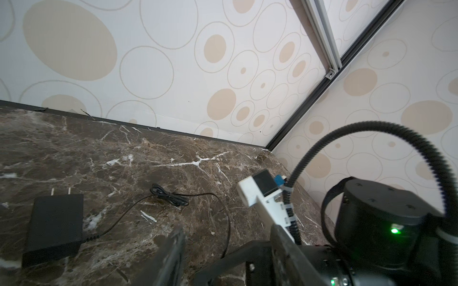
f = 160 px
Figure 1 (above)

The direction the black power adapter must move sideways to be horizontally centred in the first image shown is right.
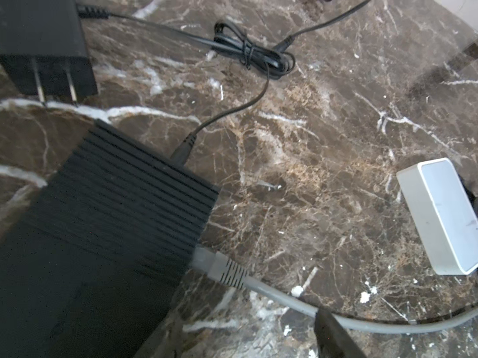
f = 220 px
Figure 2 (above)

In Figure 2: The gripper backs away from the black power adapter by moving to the right.
